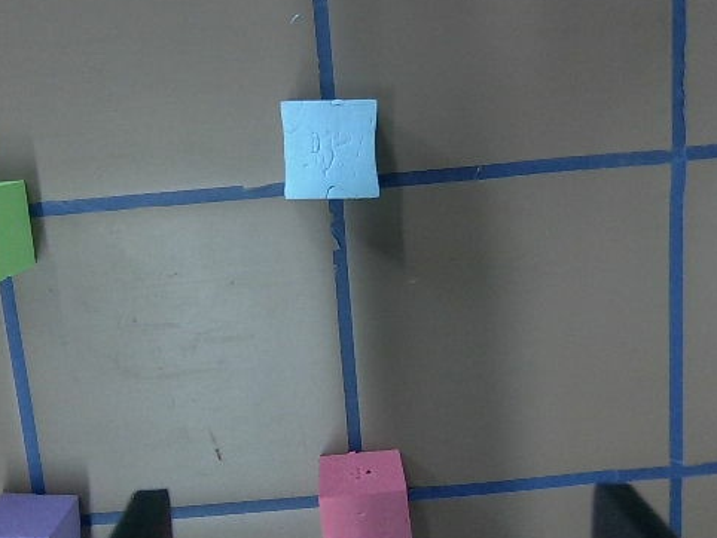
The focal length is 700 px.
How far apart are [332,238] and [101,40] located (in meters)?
0.21

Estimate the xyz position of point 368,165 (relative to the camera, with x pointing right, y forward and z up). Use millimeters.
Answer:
(6, 427, 64)

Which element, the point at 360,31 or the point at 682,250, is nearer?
the point at 360,31

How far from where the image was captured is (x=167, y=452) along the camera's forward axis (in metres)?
0.54

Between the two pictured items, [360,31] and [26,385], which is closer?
[360,31]

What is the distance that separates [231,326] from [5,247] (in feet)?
0.53

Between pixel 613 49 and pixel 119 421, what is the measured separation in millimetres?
446

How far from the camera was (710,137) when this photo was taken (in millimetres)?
492

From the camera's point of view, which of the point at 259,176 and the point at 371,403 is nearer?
the point at 259,176

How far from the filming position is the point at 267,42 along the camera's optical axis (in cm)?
46.4

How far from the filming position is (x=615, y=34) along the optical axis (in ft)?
1.55

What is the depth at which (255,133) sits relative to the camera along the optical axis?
1.574ft

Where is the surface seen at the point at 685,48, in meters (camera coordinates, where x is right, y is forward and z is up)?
(0.221, 0.475, 0.150)

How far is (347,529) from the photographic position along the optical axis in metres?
0.49

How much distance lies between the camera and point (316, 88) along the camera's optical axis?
47.3 centimetres

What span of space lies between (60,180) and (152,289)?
0.10 m

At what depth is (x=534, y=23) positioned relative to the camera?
18.42 inches

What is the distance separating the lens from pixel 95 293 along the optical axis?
0.50m

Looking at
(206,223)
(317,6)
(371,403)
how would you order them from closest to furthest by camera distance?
(317,6) → (206,223) → (371,403)

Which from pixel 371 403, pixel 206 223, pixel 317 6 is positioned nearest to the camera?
pixel 317 6

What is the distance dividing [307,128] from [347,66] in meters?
0.07

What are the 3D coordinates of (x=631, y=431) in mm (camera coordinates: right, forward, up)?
(210, 548, -125)

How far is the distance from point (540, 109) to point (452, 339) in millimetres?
177
